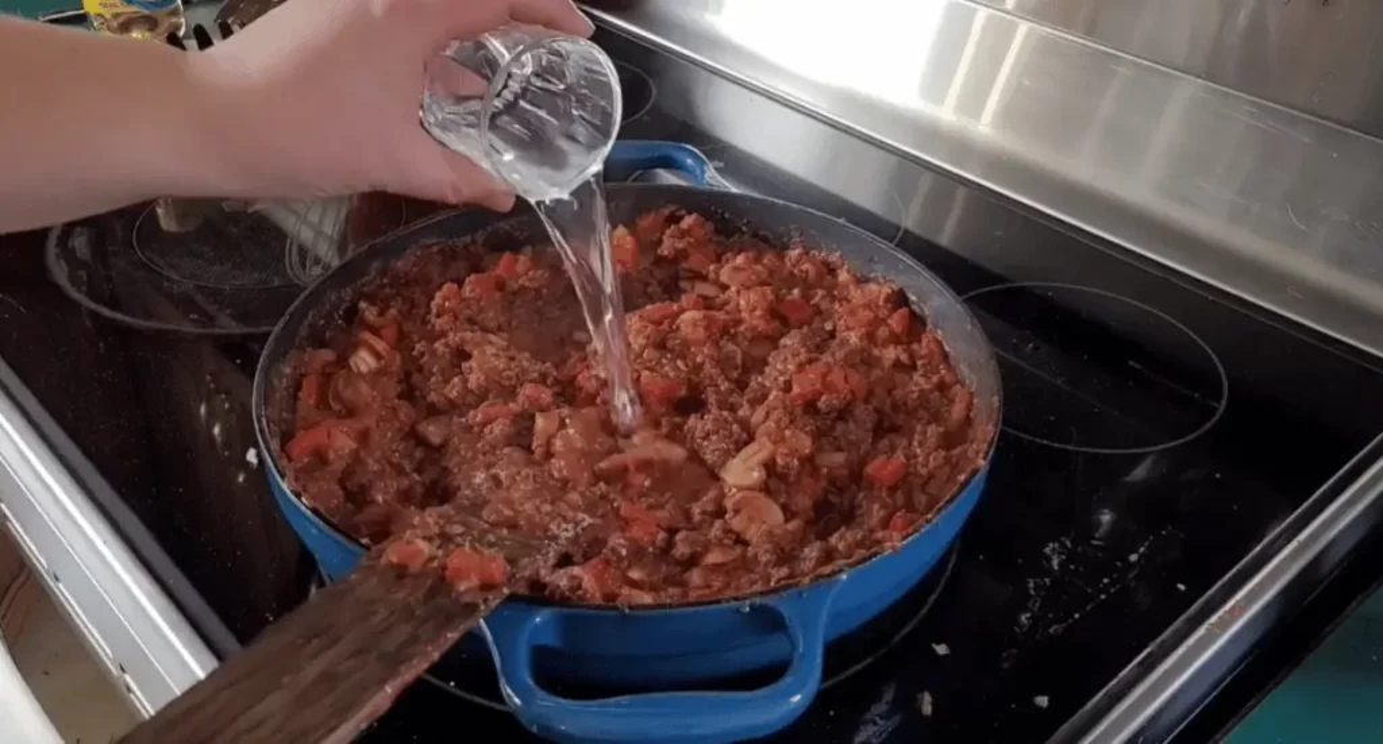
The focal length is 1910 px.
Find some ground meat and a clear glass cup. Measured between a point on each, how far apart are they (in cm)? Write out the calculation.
Ground meat: at (713, 436), depth ≈ 72.6 cm
Clear glass cup: at (526, 107), depth ≈ 75.6 cm
Gap across the image ≈ 14.9 cm
Depth gap = 75.6 - 72.6 = 3.0 cm
Distance = √(gap across the image² + depth gap²) = √(14.9² + 3.0²) = 15.2 cm
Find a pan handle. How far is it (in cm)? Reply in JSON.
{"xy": [661, 158], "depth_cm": 87.6}
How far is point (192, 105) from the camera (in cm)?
64.4
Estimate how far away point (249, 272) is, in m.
0.86
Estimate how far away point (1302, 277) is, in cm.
81.2
